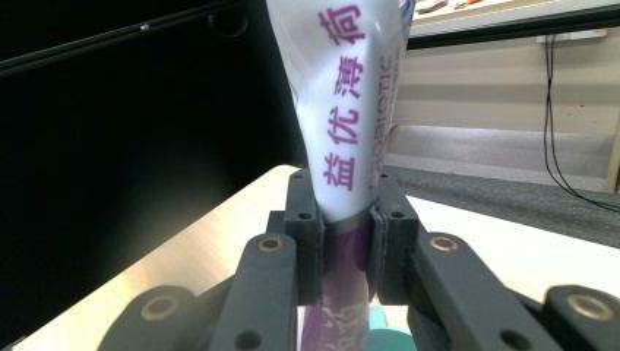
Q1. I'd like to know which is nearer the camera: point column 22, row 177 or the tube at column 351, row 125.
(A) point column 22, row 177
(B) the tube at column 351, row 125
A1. B

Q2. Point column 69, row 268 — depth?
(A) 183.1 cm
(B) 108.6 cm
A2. B

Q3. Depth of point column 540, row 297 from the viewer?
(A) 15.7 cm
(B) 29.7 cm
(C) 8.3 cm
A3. B

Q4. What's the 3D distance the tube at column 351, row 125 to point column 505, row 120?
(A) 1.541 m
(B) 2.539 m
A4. A

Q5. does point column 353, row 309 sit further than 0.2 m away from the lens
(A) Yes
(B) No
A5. B

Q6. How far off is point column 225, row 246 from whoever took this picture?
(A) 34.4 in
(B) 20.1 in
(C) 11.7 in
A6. B

